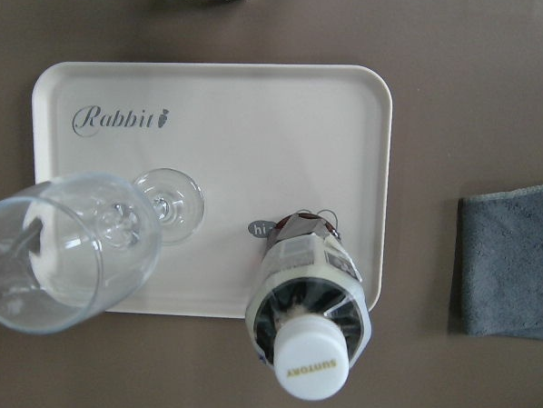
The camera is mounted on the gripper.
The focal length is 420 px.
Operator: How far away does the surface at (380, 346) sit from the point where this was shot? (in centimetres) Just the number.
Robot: 38
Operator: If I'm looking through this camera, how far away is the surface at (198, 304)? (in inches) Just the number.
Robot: 15
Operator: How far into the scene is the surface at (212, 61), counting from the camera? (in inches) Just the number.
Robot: 14
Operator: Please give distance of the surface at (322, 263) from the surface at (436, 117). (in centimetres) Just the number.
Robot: 22
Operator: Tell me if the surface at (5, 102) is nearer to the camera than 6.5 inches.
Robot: nope
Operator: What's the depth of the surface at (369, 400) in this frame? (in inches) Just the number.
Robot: 15
